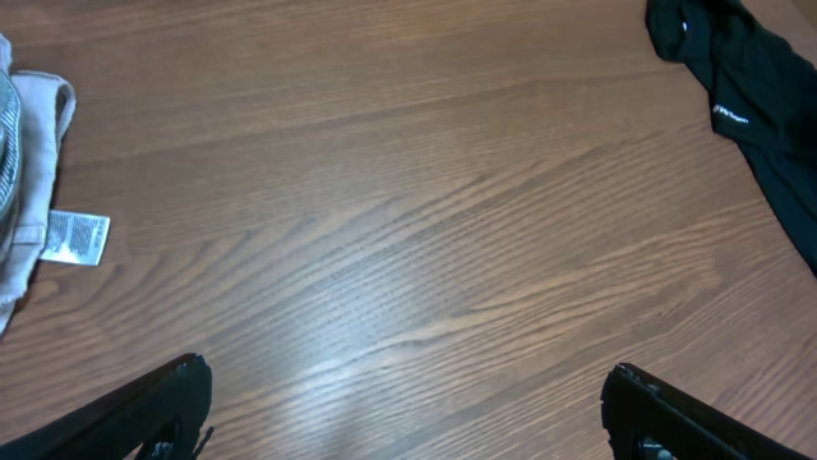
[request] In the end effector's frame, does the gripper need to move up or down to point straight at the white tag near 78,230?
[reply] down
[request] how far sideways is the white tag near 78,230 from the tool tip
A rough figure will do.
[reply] left by 24 centimetres
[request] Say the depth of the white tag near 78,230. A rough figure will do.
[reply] 30 centimetres
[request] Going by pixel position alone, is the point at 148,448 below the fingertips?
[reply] yes
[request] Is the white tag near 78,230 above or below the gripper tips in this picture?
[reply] above
